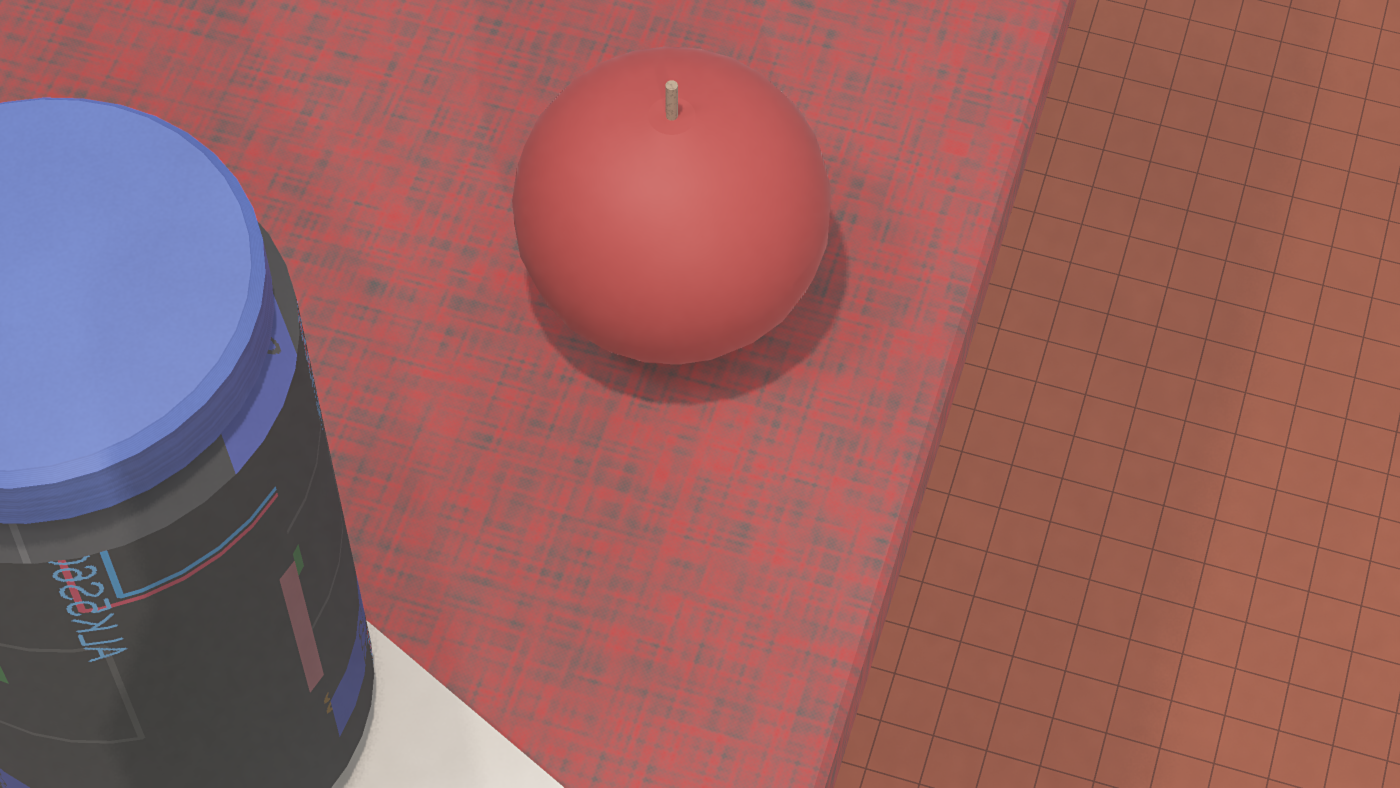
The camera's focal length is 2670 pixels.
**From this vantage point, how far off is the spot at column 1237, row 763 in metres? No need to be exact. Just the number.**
1.2

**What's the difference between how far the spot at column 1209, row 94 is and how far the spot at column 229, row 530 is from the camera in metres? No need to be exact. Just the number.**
1.0

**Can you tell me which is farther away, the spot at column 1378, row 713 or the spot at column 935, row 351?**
spot at column 1378, row 713

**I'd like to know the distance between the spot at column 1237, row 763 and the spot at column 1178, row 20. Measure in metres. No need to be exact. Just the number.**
0.4

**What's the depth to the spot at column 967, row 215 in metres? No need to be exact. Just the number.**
0.6

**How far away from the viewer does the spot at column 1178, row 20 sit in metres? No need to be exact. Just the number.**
1.5

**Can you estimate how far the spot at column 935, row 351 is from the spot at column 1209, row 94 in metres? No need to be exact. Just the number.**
0.9

